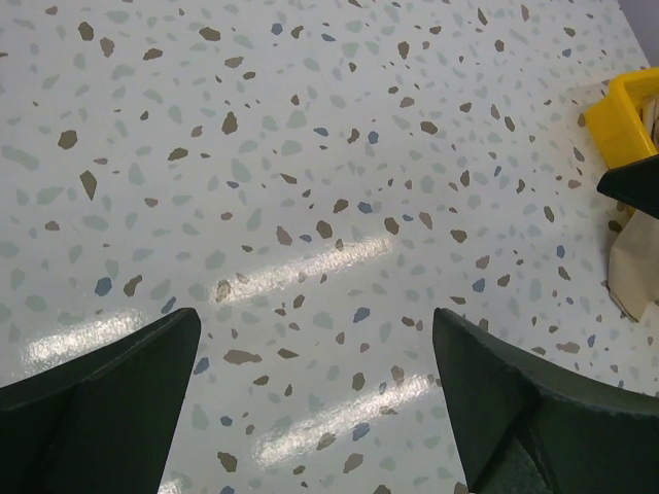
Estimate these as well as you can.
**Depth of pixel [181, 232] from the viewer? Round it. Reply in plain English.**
Around 35 centimeters.

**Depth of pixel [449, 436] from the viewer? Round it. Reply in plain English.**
Around 37 centimeters.

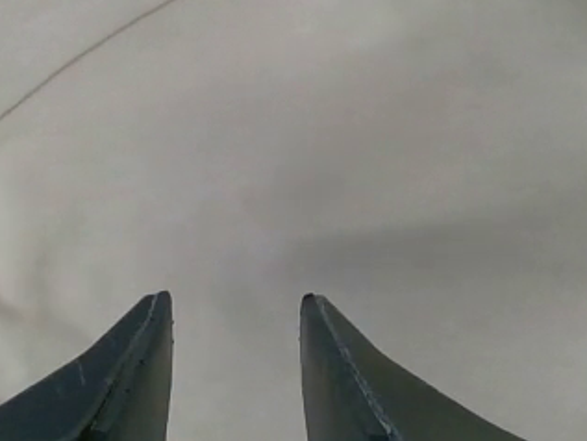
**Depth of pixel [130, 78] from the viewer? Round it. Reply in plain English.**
Around 19 centimeters.

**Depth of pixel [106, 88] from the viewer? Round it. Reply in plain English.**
Around 20 centimeters.

